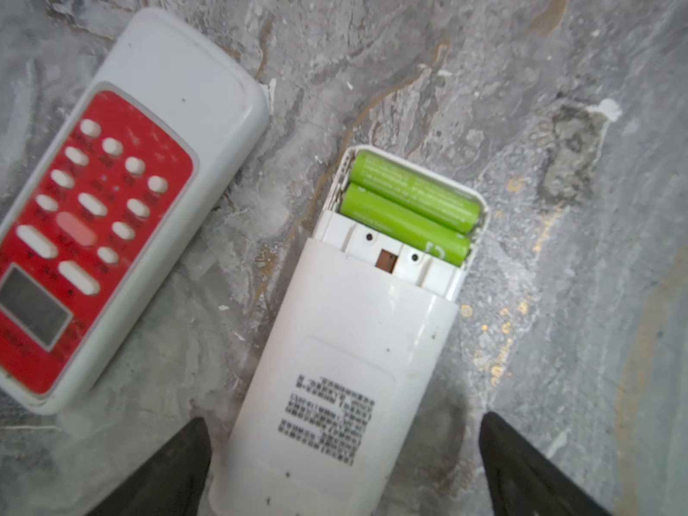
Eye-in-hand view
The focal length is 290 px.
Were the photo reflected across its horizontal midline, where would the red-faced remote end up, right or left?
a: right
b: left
b
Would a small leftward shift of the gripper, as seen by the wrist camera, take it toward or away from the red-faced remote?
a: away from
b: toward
b
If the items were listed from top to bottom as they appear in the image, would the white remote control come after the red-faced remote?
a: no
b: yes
b
